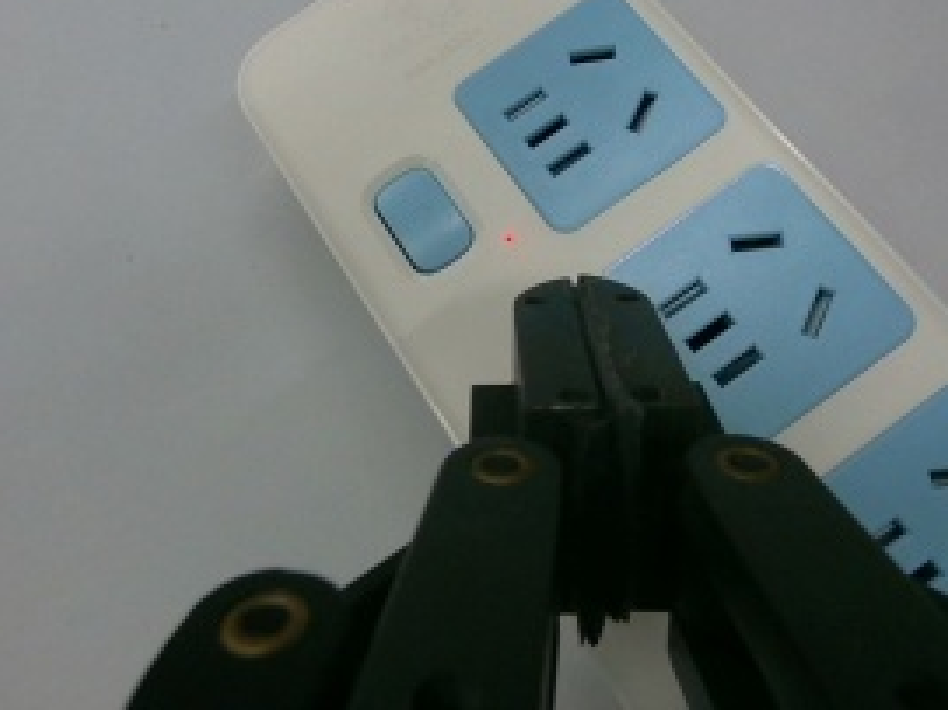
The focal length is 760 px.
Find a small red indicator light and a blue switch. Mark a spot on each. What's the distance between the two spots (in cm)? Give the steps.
Small red indicator light: pixel (508, 239), depth ≈ 12.2 cm
Blue switch: pixel (421, 222), depth ≈ 12.5 cm
Offset across the image ≈ 1.5 cm
Depth offset = 12.5 - 12.2 = 0.3 cm
Total distance = √(offset across the image² + depth offset²) = √(1.5² + 0.3²) = 1.5 cm
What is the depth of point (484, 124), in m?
0.128
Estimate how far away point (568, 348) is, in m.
0.085
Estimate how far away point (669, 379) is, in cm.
7.9
